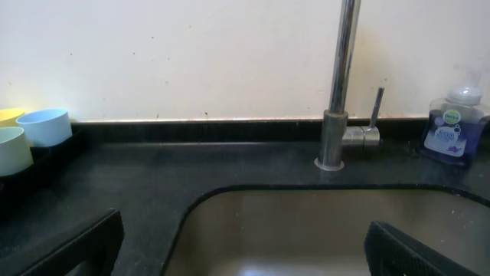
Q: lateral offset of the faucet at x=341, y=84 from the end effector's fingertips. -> 137 millimeters right.
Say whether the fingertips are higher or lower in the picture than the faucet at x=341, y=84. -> Lower.
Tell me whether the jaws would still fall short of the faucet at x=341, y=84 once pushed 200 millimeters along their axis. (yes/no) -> Yes.
